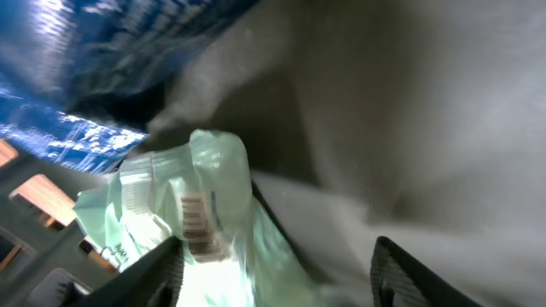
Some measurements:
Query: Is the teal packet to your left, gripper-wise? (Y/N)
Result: Y.
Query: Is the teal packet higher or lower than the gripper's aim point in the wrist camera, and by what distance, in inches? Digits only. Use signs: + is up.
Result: 0.9
